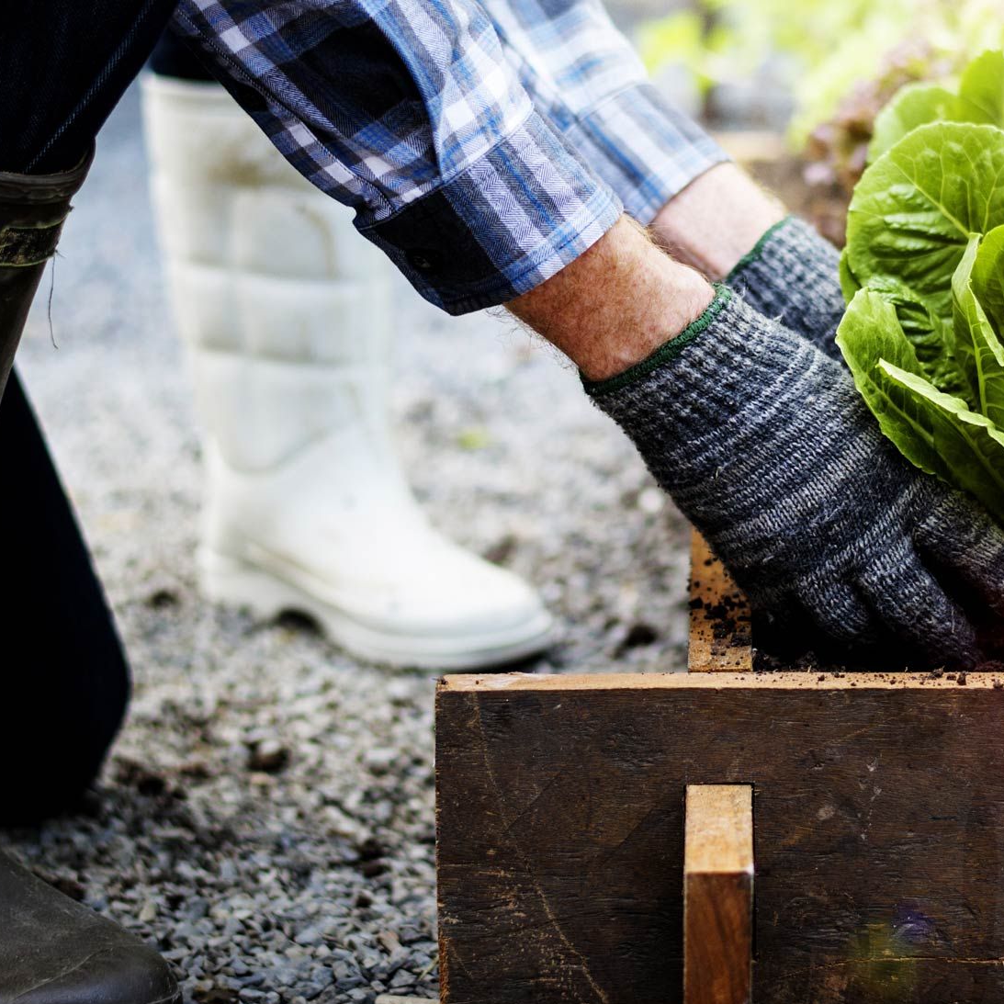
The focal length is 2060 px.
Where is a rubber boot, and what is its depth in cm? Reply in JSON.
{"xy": [306, 405], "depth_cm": 135.7}
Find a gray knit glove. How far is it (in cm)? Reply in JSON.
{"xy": [814, 499], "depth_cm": 80.2}
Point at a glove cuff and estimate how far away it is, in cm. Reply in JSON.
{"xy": [710, 384], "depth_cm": 79.8}
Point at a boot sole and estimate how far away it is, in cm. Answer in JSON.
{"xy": [362, 635], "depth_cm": 134.0}
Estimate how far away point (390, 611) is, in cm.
132.9
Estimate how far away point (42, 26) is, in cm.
74.1
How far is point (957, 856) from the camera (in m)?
0.78
